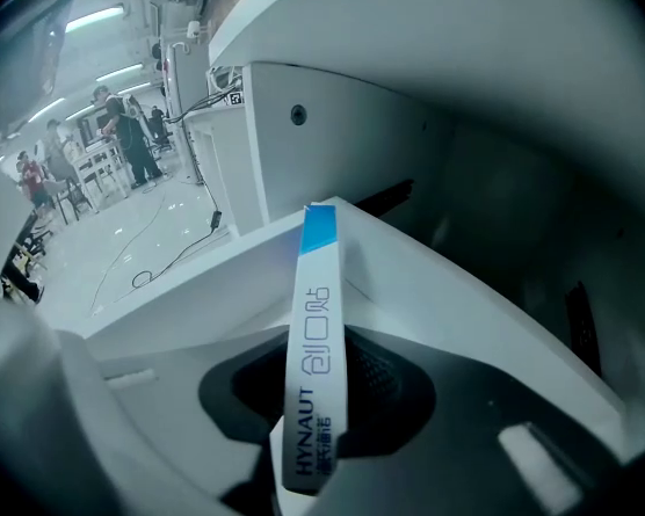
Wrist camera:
i need the depth for the point at 188,218
I need it in centimeters. No need to be exact.
121 centimeters from the camera.
Depth comparison between the point at 200,238 and the point at 166,186: which is farther?
I'd go with the point at 166,186.
Looking at this photo, what's the depth of the point at 245,184, in centimeters? No need to be exact.
It's about 64 centimeters away.
Under 60 centimeters from the camera, the point at 165,197? Return a boolean.
false
For this image, determine the depth of the point at 223,118. I need it in centimeters. No need to be exact.
Maybe 43 centimeters.
How far would I have to move to get from the point at 229,99 to the point at 165,197 in a straight line, in centimeters? No need to be exact.
It's about 160 centimeters.
what depth is the point at 229,99 at
I need it in centimeters. No need to be exact.
It's roughly 55 centimeters from the lens.
